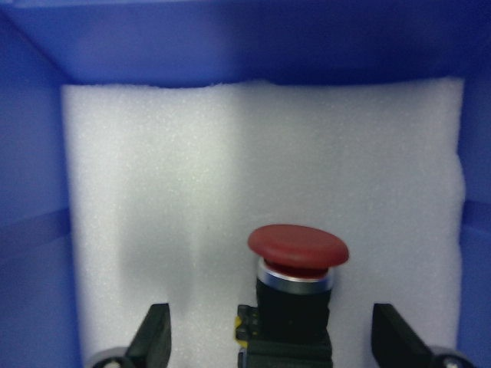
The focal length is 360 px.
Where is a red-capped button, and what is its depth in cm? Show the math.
Position in the image: (288, 247)
Endpoints: (251, 249), (347, 249)
Size in the image = 347 - 251 = 96 px
Physical size ≈ 3.6 cm
Depth = focal length * physical size / size in the image = 360 * 3.6 / 96 = 13.5 cm
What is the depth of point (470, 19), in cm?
12.3
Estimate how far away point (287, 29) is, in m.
0.127
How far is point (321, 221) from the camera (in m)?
0.157
